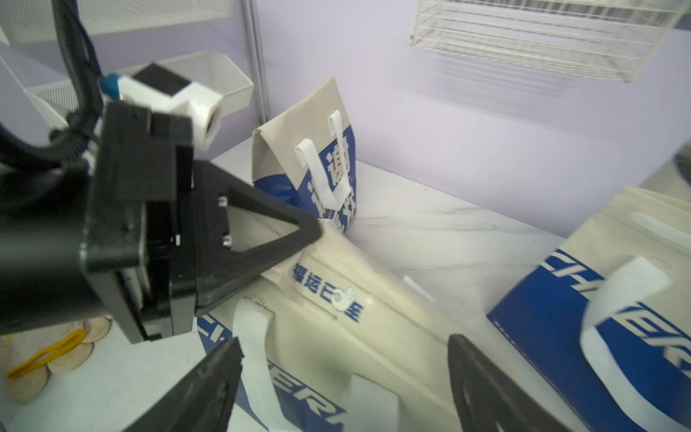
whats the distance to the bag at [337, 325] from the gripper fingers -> 4.3 centimeters
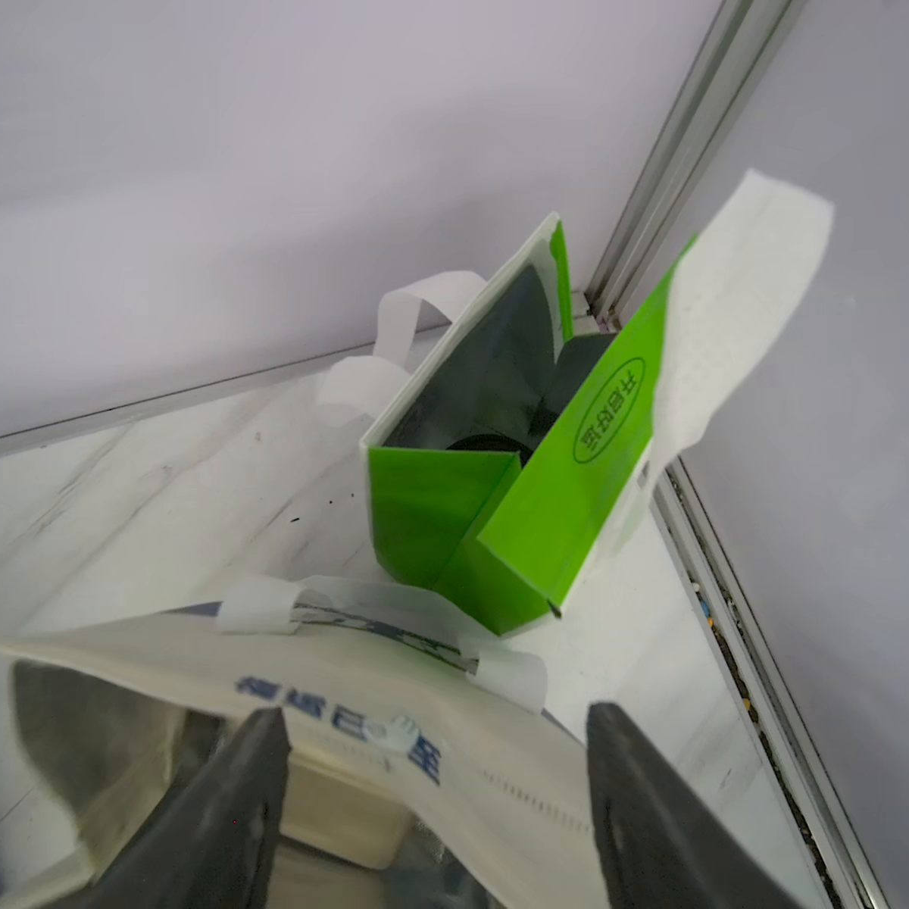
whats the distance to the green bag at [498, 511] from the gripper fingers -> 6.6 centimeters
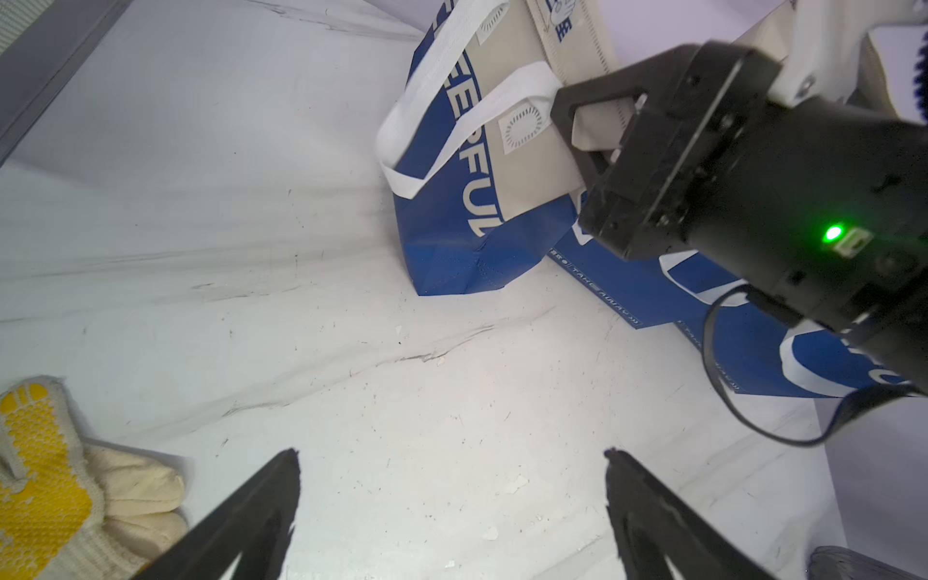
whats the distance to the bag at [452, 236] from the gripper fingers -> 18.9 centimeters
